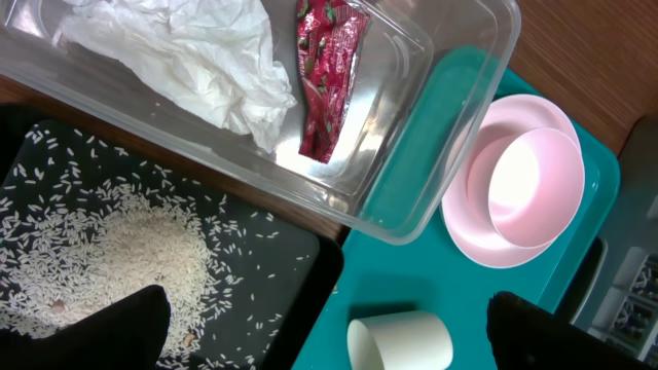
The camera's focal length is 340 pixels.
[request] Which way is the pink plate located at (519, 113) from the fingertips, left or right, and how far?
[reply] right by 19.8 centimetres
[request] Give the straight-line distance between the red wrapper and the tool tip.
[reply] 22.5 centimetres
[request] fingertips to the white tissue, full move in tool frame pls
[reply] left by 9.7 centimetres, up by 5.9 centimetres and forward by 18.1 centimetres
[request] What is the fingertip distance to the black tray located at (295, 293)?
[reply] 24.2 centimetres
